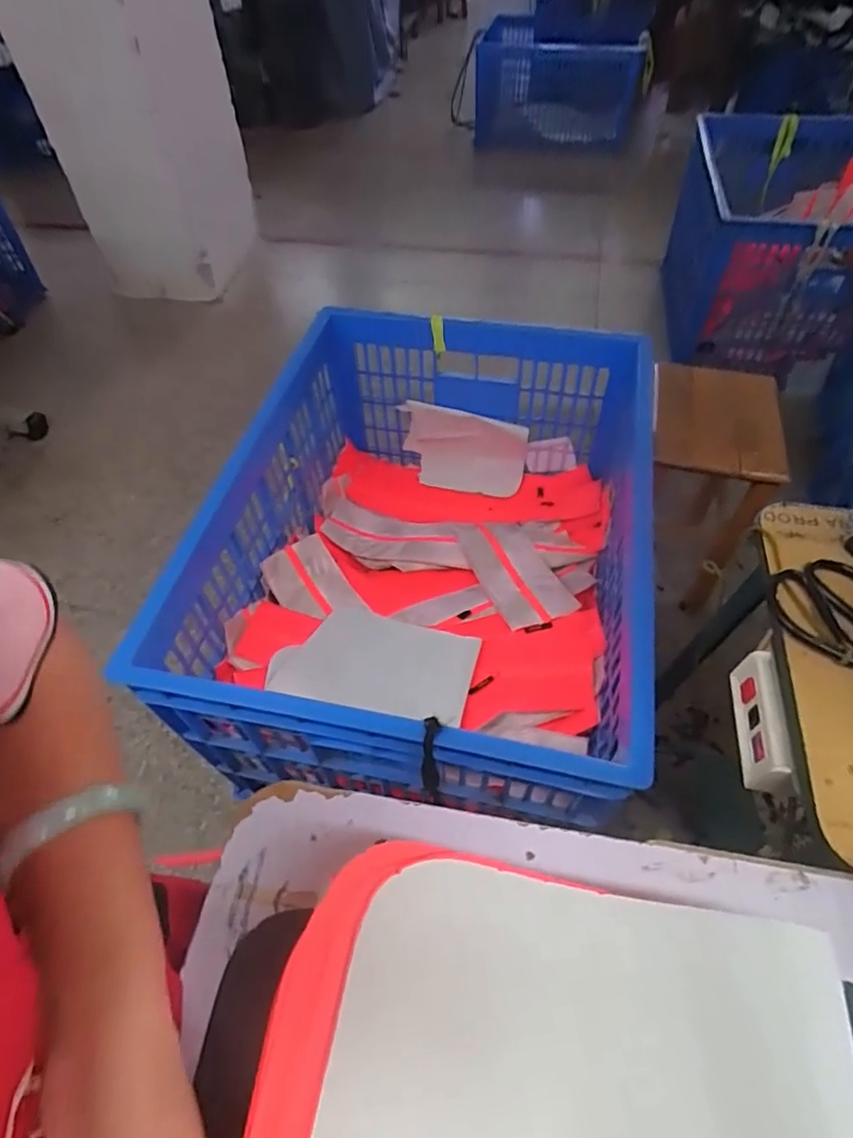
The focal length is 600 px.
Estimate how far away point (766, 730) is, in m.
0.496
